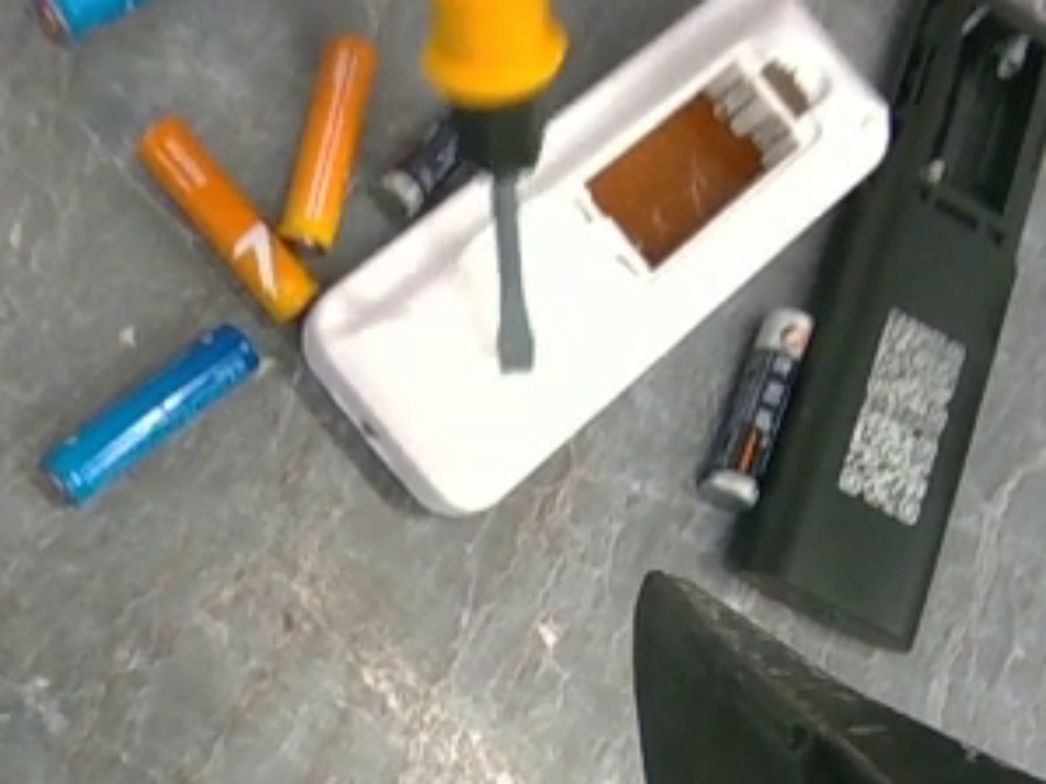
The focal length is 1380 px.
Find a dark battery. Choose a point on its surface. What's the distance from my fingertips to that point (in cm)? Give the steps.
Where the fingertips would meet: at (304, 624), depth ≈ 14.9 cm
Dark battery: at (736, 467), depth ≈ 27.0 cm
Forward = object depth - fingertip depth = 27.0 - 14.9 = 12.1 cm
Right of the fingertips ≈ 8.3 cm
Down from the fingertips ≈ -1.5 cm
Straight-line distance = sqrt(forward^2 + right^2 + down^2) = sqrt(12.1^2 + 8.3^2 + (-1.5)^2) = 14.7 cm
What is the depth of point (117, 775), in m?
0.236
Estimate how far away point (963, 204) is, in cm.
29.0
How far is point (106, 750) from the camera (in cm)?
23.6
